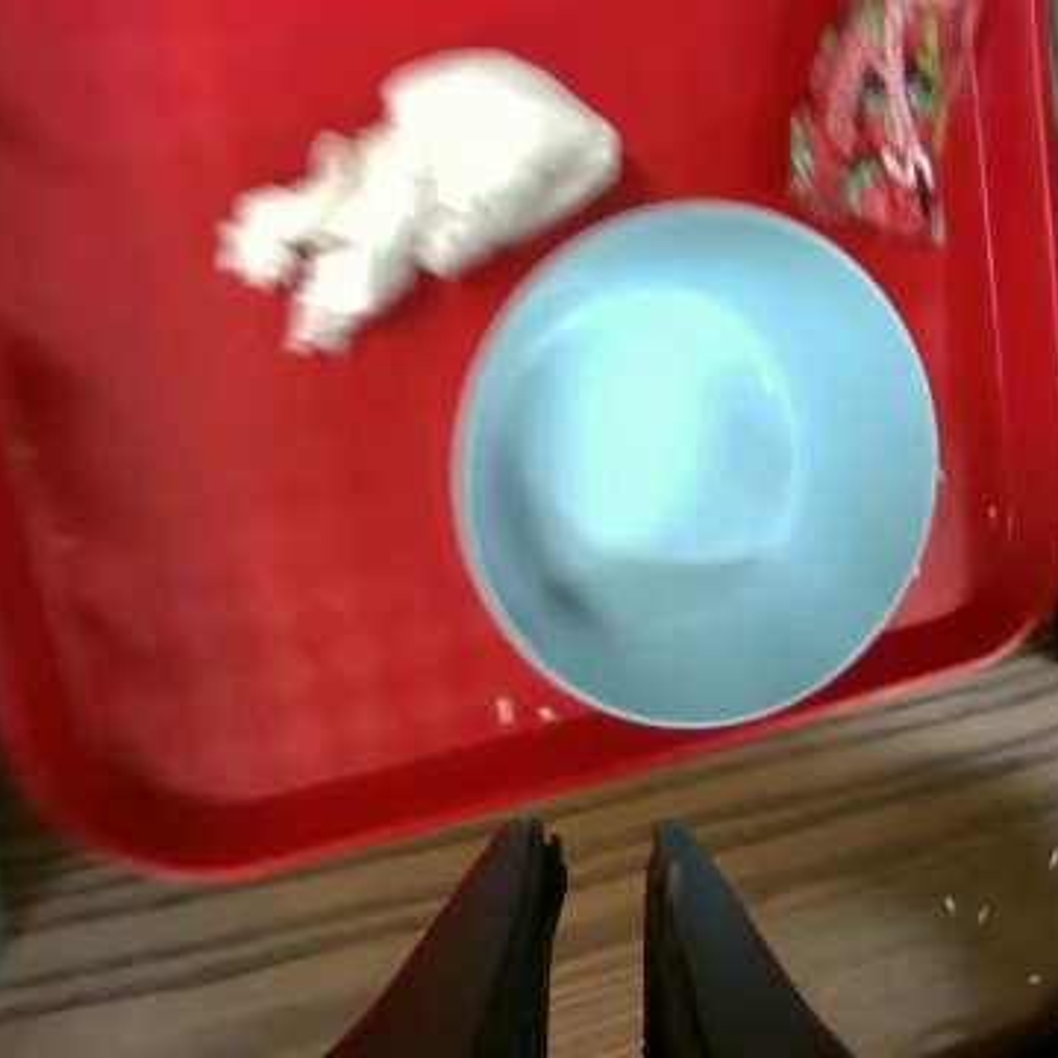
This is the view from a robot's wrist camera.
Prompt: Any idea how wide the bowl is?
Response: 4.6 in

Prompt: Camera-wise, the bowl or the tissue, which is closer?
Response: the tissue

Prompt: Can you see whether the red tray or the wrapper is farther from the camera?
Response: the wrapper

